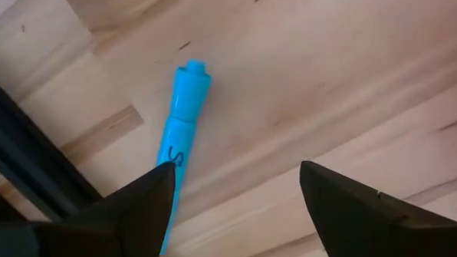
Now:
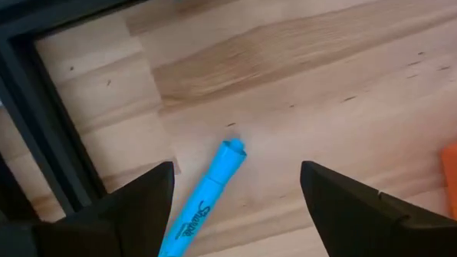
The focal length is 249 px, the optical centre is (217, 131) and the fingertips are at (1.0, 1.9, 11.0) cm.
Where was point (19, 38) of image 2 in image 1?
out of view
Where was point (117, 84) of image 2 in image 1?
[34, 28]
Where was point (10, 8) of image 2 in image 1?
out of view
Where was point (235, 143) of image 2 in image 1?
[192, 65]
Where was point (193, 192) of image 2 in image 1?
[162, 140]
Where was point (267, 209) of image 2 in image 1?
[261, 144]
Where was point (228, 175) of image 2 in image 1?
[195, 108]
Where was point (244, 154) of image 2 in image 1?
[207, 77]
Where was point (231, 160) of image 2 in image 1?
[193, 89]
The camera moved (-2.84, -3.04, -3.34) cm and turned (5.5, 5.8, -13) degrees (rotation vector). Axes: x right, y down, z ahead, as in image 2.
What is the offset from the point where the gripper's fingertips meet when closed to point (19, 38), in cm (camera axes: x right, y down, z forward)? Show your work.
Same point in image 1: out of view, so can't triangulate
Depth ~ 13.1 cm
Right of the camera ~ -10.6 cm
Down from the camera ~ -4.9 cm
Offset = (right, down, depth) - fingertips = (-10.6, -4.9, 13.1) - (1.0, 1.9, 11.0) = (-11.6, -6.8, 2.1) cm
Between the fingers? no
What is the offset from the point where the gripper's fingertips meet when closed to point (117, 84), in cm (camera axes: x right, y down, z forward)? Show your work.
Same point in image 1: (34, 28)
Lens distortion: small
Without the rotation = (34, 28) rotated by (-5.5, -5.8, 13) degrees = (29, 6)
Disparity in x = 29 - 117 = -88 px
Pixels from centre = 29 - 217 = -188 px
Depth = (focal length * move right - pixels from centre * move ahead) / disparity = (249 * (-2.84) - (-188) * (-3.34)) / (-88) = (-707.16 - 627.92) / (-88) = -1335.08 / (-88) = 15.2 cm
Right of the camera = (x - centre x) * depth / focal length = (117 - 217) * 15.2 / 249 = -6.1 cm
Down from the camera = (y - centre y) * depth / focal length = (84 - 131) * 15.2 / 249 = -2.9 cm
Offset = (right, down, depth) - fingertips = (-6.1, -2.9, 15.2) - (1.0, 1.9, 11.0) = (-7.1, -4.8, 4.2) cm
Between the fingers? no
